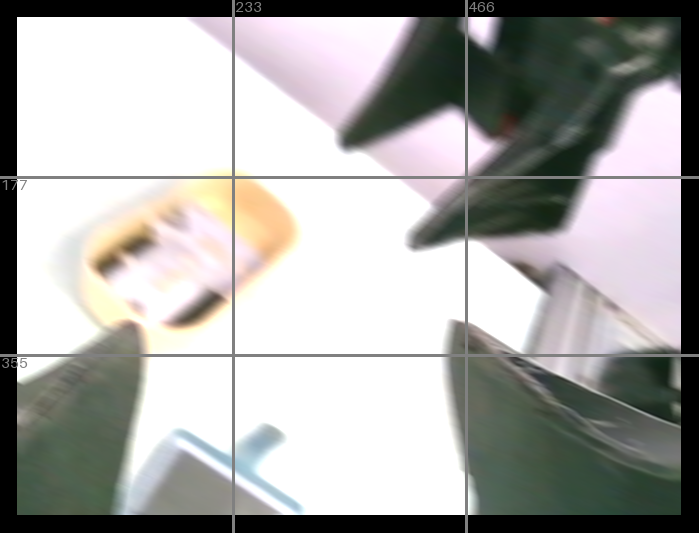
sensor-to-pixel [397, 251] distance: 0.642 metres.
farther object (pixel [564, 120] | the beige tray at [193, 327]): The beige tray at [193, 327].
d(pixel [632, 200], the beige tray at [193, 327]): 0.527 metres.
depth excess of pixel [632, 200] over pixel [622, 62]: 0.460 metres.
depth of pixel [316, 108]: 0.792 metres.
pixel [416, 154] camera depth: 0.769 metres.
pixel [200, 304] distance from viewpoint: 0.448 metres.
